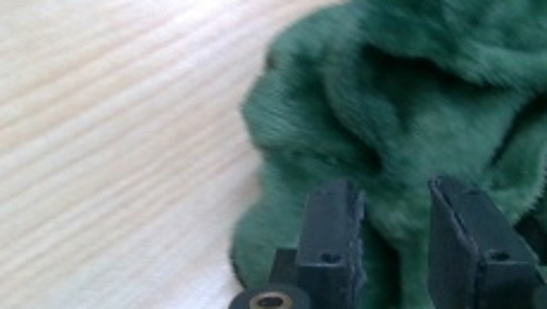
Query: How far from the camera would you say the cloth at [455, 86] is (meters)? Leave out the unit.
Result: 0.146
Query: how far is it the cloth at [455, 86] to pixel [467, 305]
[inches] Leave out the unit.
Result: 3.5
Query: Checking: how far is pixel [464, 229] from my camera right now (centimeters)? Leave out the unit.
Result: 7.9
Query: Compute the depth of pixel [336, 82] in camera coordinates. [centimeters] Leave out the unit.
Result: 14.6
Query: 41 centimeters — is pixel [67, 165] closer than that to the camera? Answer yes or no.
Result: yes
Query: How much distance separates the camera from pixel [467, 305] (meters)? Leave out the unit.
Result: 0.072
